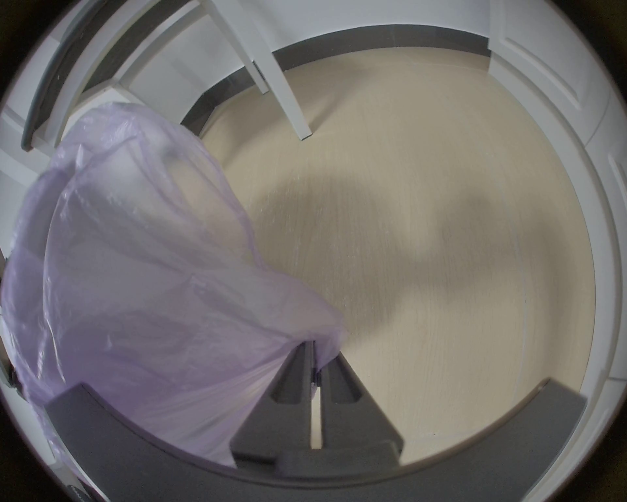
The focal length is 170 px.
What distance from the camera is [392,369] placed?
0.17 m

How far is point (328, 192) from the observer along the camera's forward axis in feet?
0.82

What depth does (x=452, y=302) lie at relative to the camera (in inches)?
6.32

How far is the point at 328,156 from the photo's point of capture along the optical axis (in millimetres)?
268

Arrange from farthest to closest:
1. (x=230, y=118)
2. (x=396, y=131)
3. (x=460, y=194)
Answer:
(x=230, y=118) > (x=396, y=131) > (x=460, y=194)

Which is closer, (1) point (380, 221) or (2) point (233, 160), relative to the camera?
(1) point (380, 221)

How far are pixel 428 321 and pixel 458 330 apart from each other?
4.2 cm

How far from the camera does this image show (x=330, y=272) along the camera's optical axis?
0.22m

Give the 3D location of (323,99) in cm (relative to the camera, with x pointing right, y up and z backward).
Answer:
(2.4, 36.6, -32.1)

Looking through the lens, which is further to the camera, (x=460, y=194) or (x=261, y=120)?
(x=261, y=120)

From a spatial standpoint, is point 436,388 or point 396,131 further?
point 396,131

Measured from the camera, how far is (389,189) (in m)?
0.22

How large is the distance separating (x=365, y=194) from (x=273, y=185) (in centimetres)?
16.4

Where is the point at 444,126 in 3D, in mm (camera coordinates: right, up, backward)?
(233, 222, -209)

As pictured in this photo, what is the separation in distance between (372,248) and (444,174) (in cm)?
16.0

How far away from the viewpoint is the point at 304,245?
0.24 m

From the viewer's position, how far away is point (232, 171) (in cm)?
35.0

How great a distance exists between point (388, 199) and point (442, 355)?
210 mm

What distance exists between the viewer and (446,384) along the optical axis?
0.447 feet

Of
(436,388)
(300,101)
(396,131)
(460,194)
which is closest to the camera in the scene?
(436,388)

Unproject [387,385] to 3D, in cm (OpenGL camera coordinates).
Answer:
(8.9, -16.2, -16.1)

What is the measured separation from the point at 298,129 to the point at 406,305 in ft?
1.11

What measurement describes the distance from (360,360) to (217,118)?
33.53 inches
